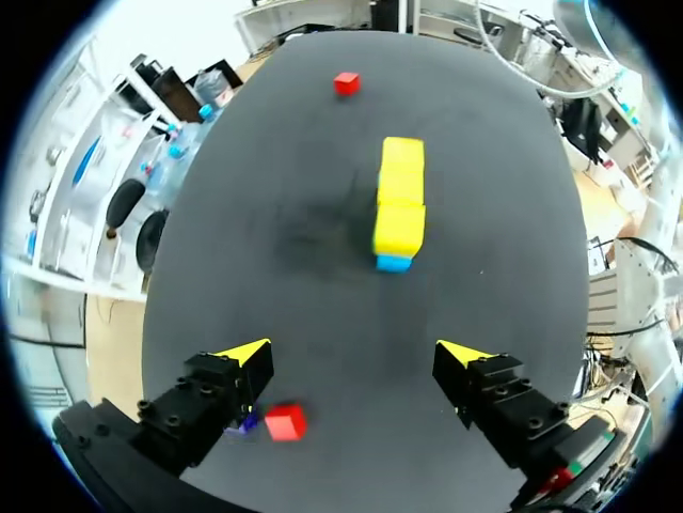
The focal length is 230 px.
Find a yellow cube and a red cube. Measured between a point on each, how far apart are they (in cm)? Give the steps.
Yellow cube: at (399, 227), depth ≈ 14.5 cm
Red cube: at (285, 421), depth ≈ 17.4 cm
Offset in the image plane ≈ 20.6 cm
Depth offset = 17.4 - 14.5 = 2.9 cm
Straight-line distance = √(offset in the image plane² + depth offset²) = √(20.6² + 2.9²) = 20.8 cm
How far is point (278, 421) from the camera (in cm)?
17.4
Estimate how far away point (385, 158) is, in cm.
15.8
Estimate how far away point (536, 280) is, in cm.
20.9
